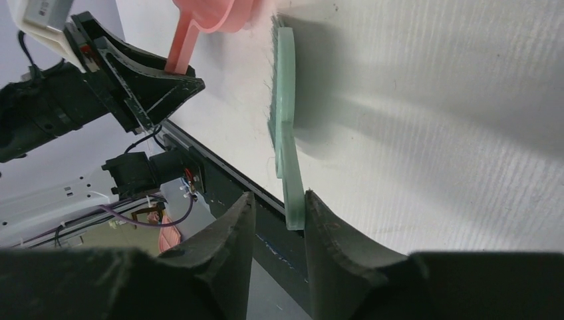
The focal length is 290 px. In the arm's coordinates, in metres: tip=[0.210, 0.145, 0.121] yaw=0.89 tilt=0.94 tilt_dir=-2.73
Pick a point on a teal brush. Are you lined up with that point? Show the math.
Teal brush: pixel (296, 215)
Where the gripper would land, going straight down: (394, 141)
Error right in the picture ≈ 0.011 m (as if seen from straight overhead; perspective puts the point's pixel left of the landing spot)
Error up in the picture ≈ -0.005 m
Picture right, in the arm's axes = (cos(yaw), sin(yaw)) = (cos(0.89), sin(0.89)) = (0.629, 0.777)
Picture up, in the arm's axes = (-sin(yaw), cos(yaw)) = (-0.777, 0.629)
Move = error right × picture right + error up × picture up = 0.011 × (0.629, 0.777) + (-0.005) × (-0.777, 0.629) = (0.011, 0.005) m
New position = tip + move = (0.210, 0.145) + (0.011, 0.005) = (0.221, 0.150) m
Length of the move = √(0.011² + 0.005²) = 0.012 m
Lined up (within 0.02 m)? 0.012 < 0.02, so yes
